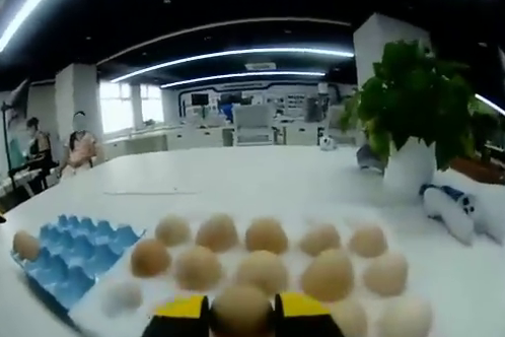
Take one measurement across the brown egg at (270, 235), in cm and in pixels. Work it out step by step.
Actual size ≈ 3.7 cm
Opposite edges: (245, 235), (286, 235)
Size in pixels = 286 - 245 = 41 px
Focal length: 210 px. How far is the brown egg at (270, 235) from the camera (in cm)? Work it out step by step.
Depth = focal length · actual size / size in pixels = 210 · 3.7 / 41 = 19.0 cm
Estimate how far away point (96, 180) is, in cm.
61.9
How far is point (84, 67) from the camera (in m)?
2.76
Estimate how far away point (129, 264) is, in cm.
17.4
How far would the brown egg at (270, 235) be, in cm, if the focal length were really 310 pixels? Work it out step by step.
Depth = focal length · actual size / size in pixels = 310 · 3.7 / 41 = 28.0 cm
